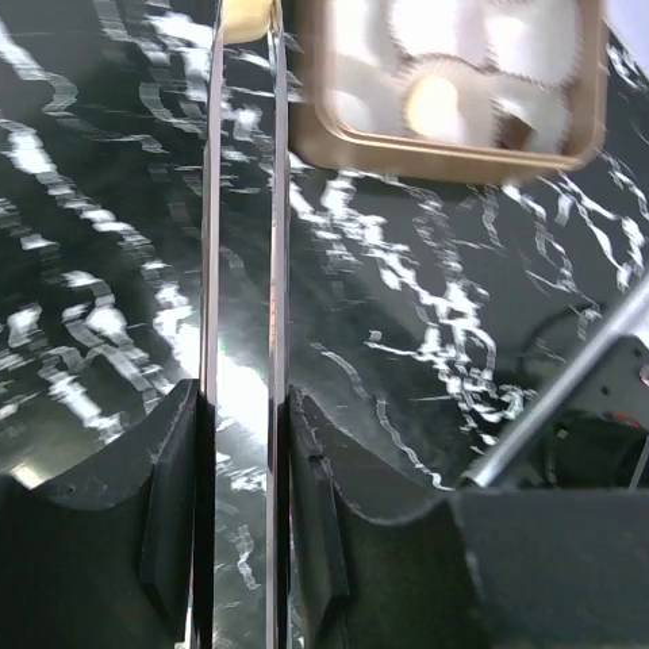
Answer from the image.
- What depth would a depth sensor at the camera report for the brown box at 329,145? Measure in metres.
- It's 0.324m away.
- distance left right from fingers to the brown box at 329,145? Measure in metres.
- 0.048m right or so.
